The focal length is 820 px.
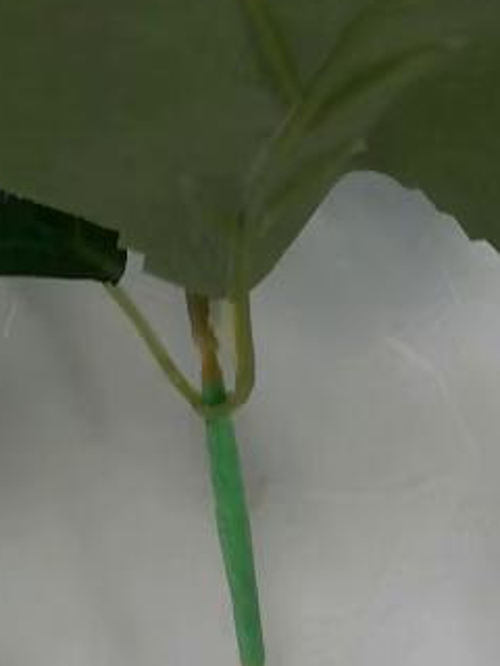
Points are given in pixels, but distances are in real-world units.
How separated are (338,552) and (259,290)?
5.3 centimetres

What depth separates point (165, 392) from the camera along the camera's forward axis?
0.499 ft

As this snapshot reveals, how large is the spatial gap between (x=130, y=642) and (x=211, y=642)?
0.02 meters

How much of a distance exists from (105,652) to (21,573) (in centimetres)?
2.2

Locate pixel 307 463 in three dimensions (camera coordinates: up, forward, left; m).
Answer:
(-0.024, 0.155, -0.011)

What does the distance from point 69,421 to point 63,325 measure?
0.059 feet

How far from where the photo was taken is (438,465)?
0.512 feet

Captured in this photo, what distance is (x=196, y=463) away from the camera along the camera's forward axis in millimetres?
155

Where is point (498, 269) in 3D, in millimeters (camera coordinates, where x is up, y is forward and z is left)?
(12, 149, -46)

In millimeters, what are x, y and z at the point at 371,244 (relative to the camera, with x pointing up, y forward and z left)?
(16, 147, -22)

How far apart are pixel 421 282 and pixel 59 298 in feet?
0.22

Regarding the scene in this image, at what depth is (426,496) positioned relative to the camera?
0.16m

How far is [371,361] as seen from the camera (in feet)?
0.50

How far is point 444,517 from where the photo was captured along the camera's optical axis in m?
0.16

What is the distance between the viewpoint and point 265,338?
151 mm

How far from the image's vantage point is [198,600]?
0.16 m

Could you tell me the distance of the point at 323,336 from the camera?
151 millimetres
